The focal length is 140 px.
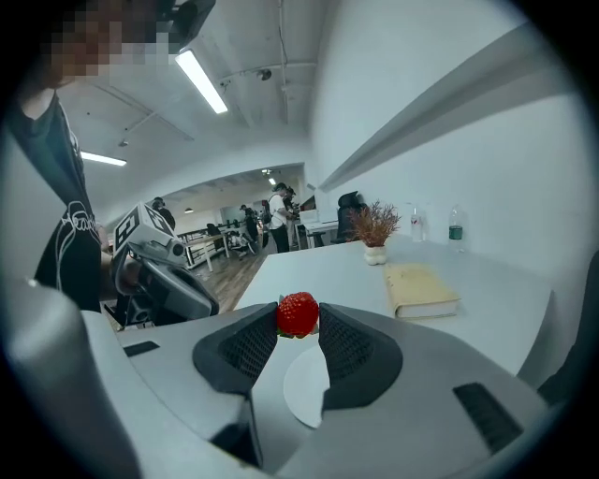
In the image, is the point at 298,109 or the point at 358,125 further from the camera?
the point at 298,109

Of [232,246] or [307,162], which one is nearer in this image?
[307,162]

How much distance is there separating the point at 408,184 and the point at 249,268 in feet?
9.408

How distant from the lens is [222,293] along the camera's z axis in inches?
74.46

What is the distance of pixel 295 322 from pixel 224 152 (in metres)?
3.568

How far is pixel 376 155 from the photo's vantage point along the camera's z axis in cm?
98.1

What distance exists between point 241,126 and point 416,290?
3742 mm

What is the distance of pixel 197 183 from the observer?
106.88 inches

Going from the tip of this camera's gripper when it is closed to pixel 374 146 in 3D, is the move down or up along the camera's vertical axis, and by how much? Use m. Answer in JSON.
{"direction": "up", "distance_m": 0.764}

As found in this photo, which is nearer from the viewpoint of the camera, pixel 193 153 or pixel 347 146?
pixel 347 146

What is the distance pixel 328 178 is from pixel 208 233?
3.728m

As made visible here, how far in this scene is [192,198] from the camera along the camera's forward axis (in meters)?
4.244

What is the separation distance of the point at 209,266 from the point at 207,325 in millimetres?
3534

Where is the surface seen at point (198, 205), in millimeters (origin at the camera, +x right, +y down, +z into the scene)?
(-3564, -1125, 4307)

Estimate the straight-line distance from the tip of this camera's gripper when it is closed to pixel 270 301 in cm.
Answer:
35.7

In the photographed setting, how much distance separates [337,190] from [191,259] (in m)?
3.840

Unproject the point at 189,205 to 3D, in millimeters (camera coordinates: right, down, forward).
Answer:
(-3985, -1151, 4282)

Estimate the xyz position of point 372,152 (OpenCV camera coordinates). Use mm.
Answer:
(602, -712, 1001)

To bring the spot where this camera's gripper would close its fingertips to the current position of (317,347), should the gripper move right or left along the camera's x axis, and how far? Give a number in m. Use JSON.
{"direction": "right", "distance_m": 0.040}

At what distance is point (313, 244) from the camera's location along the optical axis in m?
2.047

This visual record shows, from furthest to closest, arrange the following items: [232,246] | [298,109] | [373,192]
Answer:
1. [232,246]
2. [298,109]
3. [373,192]

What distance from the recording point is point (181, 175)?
2.654 m

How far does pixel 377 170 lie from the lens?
40.56 inches

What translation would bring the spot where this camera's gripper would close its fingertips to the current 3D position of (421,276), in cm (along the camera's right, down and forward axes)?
(34.1, 5.5, 20.4)

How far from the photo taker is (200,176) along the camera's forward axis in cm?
269.0

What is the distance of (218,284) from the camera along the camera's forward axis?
217.1 centimetres

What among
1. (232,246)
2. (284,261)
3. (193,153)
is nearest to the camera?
(284,261)
